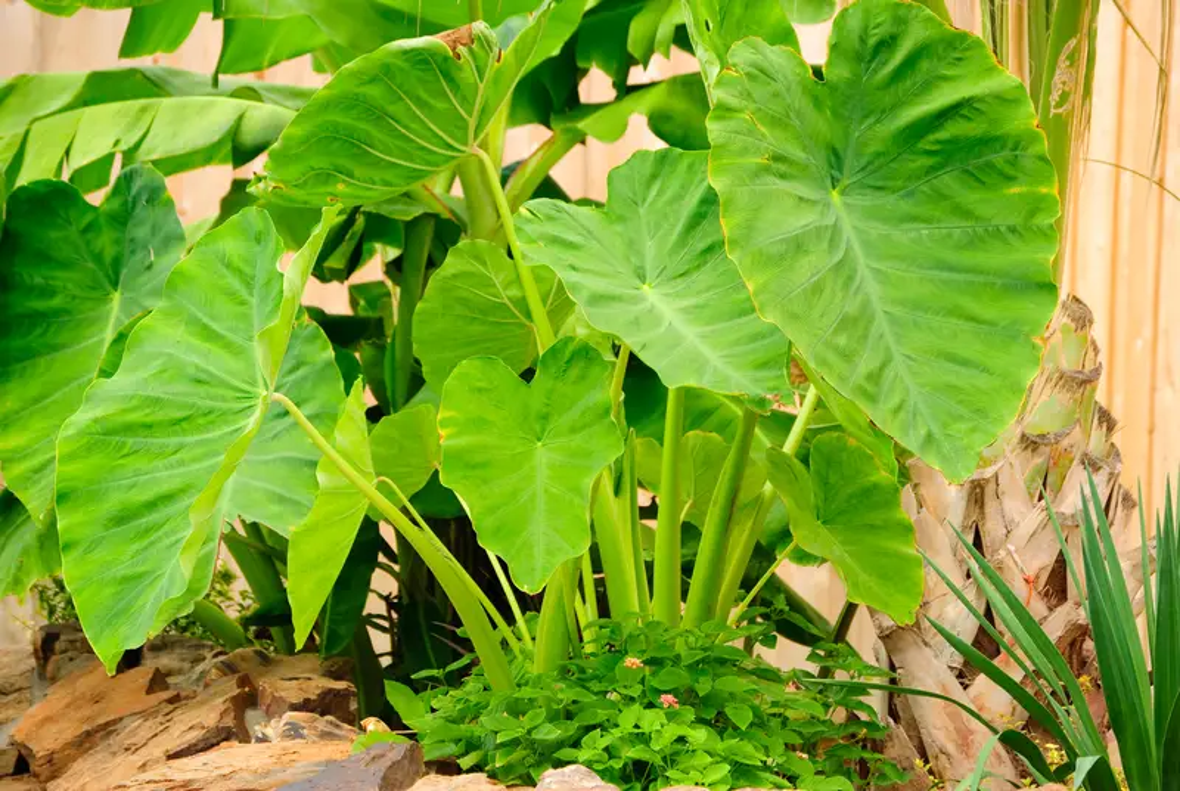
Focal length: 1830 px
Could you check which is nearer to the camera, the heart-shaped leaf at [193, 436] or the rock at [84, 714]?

The heart-shaped leaf.

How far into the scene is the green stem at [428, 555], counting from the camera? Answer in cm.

208.8 cm.

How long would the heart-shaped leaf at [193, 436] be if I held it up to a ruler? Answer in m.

0.562 m.

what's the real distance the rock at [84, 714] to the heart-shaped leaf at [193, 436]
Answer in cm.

71.7 cm.

